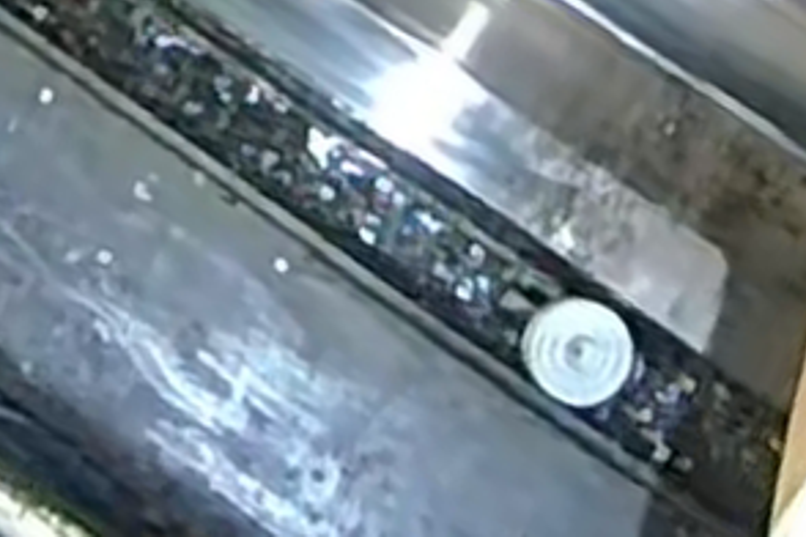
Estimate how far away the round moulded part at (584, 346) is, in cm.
51.0
